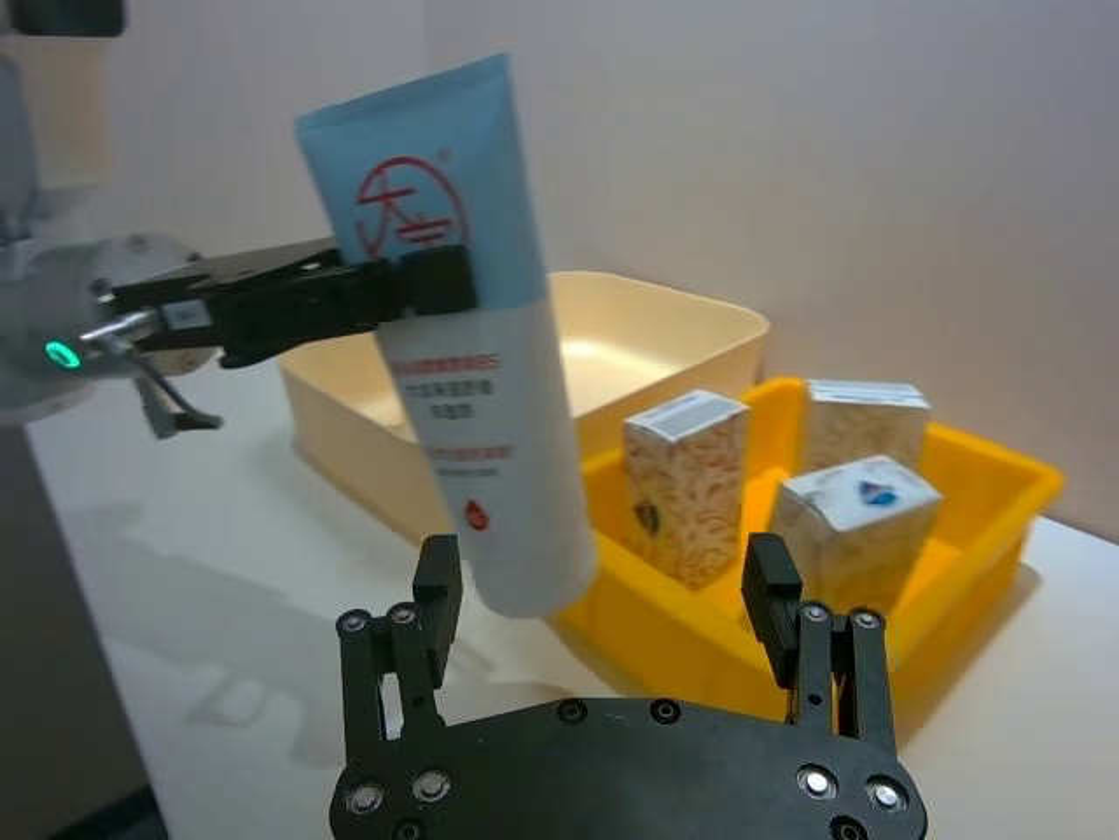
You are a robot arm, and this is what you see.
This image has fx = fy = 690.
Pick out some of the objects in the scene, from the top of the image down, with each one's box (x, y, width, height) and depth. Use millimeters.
1. beige plastic bin: [280, 271, 489, 271]; 683 mm
2. yellow plastic bin: [563, 378, 500, 340]; 282 mm
3. small patterned box: [797, 380, 133, 94]; 371 mm
4. small patterned box: [624, 390, 124, 198]; 336 mm
5. small patterned box: [771, 455, 170, 157]; 269 mm

